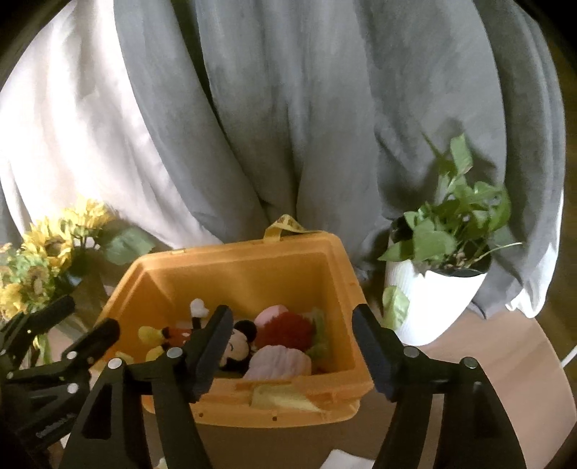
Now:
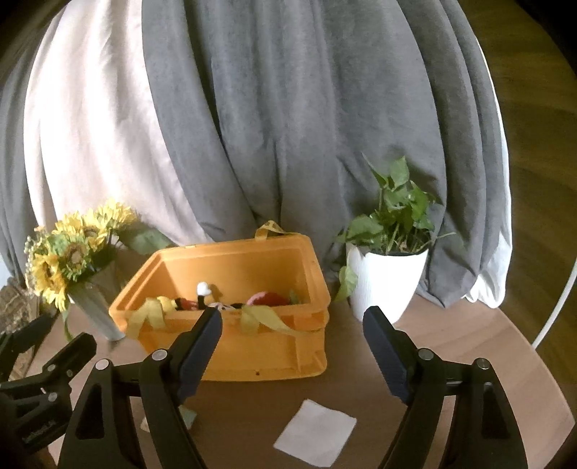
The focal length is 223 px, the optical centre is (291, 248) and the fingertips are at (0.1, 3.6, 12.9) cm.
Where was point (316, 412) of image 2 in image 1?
[347, 462]
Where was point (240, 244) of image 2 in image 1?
[245, 248]
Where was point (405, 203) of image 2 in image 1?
[484, 206]
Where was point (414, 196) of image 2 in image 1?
[499, 200]
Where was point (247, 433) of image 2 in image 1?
out of view
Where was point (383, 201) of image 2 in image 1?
[446, 197]
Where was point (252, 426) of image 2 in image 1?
out of view
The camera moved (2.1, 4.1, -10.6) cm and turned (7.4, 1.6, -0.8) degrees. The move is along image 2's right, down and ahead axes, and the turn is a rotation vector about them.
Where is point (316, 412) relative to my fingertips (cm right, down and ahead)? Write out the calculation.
Same point in image 1: (347, 462)
Lens distortion: too large to triangulate
Depth: about 22.8 cm
Right of the camera: about 3.2 cm
Down from the camera: about 21.1 cm
From the fingertips = (right, down, depth) - fingertips = (3.2, 21.1, 22.8) - (0.1, 3.6, 12.9) = (3.1, 17.5, 9.9) cm
Would the fingertips close on that exact spot? no
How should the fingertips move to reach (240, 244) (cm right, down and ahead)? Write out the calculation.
Same point in image 1: (245, 248)
Lens distortion: small
Corrected for the turn = (245, 248) rotated by (-7.4, -1.6, 0.8) degrees = (238, 276)
Shift in y = 276 - 244 = 32 px
Pixels from centre = 276 - 248 = 28 px
Depth = (focal length * move down - pixels from centre * move ahead) / shift = (223 * 4.1 - 28 * (-10.6)) / 32 = (914.3 - (-296.8)) / 32 = 1211.1 / 32 = 37.8 cm
Right of the camera: about -8.9 cm
Down from the camera: about -0.6 cm
From the fingertips = (right, down, depth) - fingertips = (-8.9, -0.6, 37.8) - (0.1, 3.6, 12.9) = (-9.0, -4.2, 24.9) cm
Would the fingertips close on that exact spot? no
